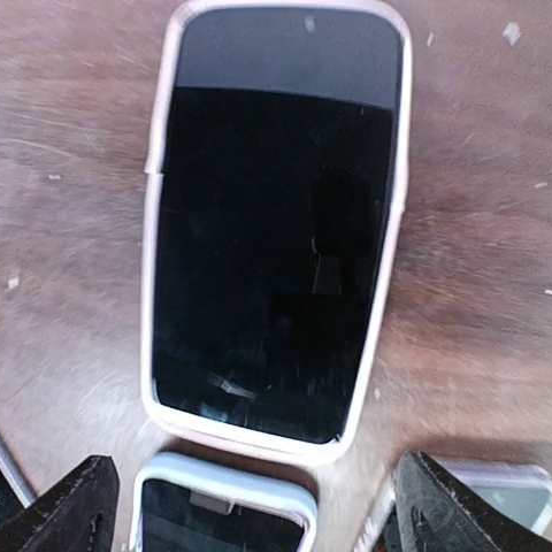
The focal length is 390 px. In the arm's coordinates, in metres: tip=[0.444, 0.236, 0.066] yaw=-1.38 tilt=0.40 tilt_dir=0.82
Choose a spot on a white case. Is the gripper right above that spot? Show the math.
White case: pixel (196, 428)
Going straight down, the gripper lands at: (281, 421)
Gap right in the picture: about -0.032 m
Gap up in the picture: about -0.008 m
Picture right, in the arm's axes = (cos(yaw), sin(yaw)) = (cos(-1.38), sin(-1.38)) = (0.190, -0.982)
Picture up, in the arm's axes = (-sin(yaw), cos(yaw)) = (0.982, 0.190)
Move = gap right * picture right + gap up * picture up = -0.032 * (0.190, -0.982) + (-0.008) * (0.982, 0.190) = (-0.014, 0.030) m
New position = tip + move = (0.444, 0.236) + (-0.014, 0.030) = (0.430, 0.266) m
Distance to move = sqrt((-0.014)^2 + 0.030^2) = 0.033 m
Lined up (within 0.02 m)? 0.033 >= 0.02, so no
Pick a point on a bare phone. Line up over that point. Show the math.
Bare phone: pixel (521, 491)
Going straight down, the gripper lands at: (281, 421)
Gap right in the picture: about 0.094 m
Gap up in the picture: about -0.030 m
Picture right, in the arm's axes = (cos(yaw), sin(yaw)) = (cos(-1.38), sin(-1.38)) = (0.190, -0.982)
Picture up, in the arm's axes = (-sin(yaw), cos(yaw)) = (0.982, 0.190)
Move = gap right * picture right + gap up * picture up = 0.094 * (0.190, -0.982) + (-0.030) * (0.982, 0.190) = (-0.012, -0.098) m
New position = tip + move = (0.444, 0.236) + (-0.012, -0.098) = (0.432, 0.138) m
Distance to move = sqrt((-0.012)^2 + (-0.098)^2) = 0.099 m
Already lined up (within 0.02 m)? 0.099 >= 0.02, so no
